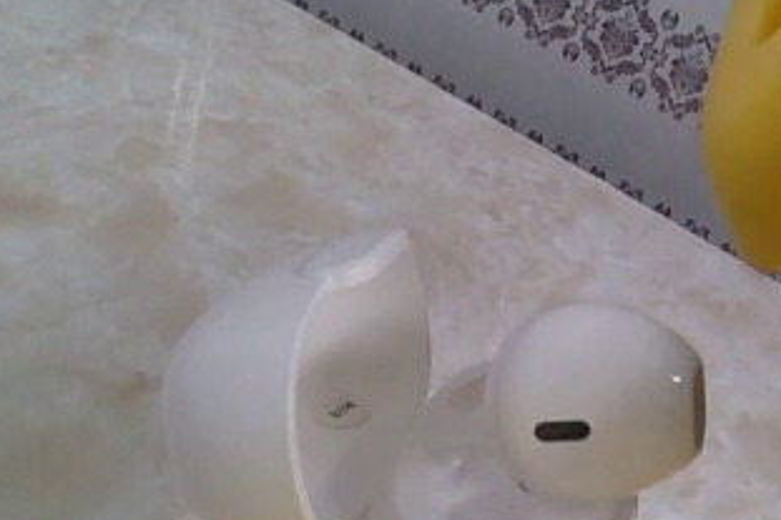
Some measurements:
Prompt: To slide the white earbud at 598,403 horizontally in the image until it touches the lid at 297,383, which way does the white earbud at 598,403 move, left or right?
Response: left

Prompt: If a flashlight at the lid were aimed straight at the white earbud at 598,403, which way across the photo would its beam point, right or left?
Response: right

